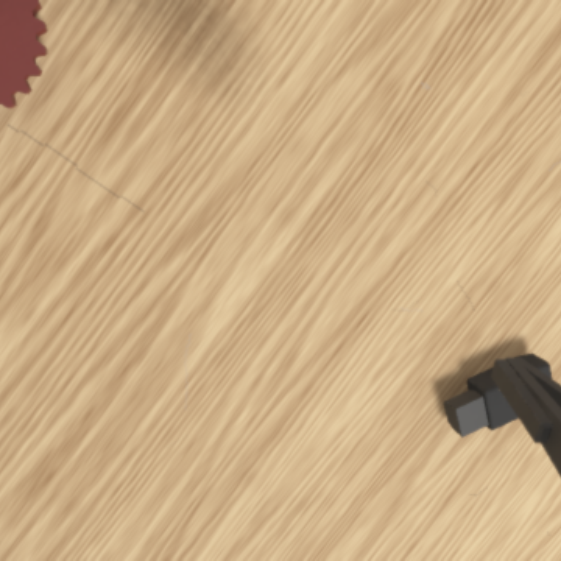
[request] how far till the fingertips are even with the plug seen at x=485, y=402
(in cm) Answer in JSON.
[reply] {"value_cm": 7.3}
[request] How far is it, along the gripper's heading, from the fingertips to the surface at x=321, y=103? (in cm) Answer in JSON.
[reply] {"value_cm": 8.6}
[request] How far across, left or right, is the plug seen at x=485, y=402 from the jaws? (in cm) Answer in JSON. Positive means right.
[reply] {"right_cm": 9.2}
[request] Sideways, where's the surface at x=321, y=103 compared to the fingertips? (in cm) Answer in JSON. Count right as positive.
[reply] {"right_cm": 2.8}
